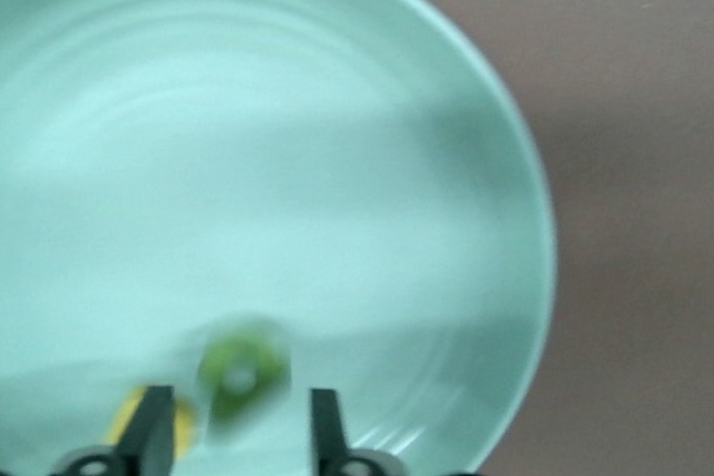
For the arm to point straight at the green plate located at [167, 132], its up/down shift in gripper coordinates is 8.0 cm up.
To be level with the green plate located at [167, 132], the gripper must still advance 2.0 cm.
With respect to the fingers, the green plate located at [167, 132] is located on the left.
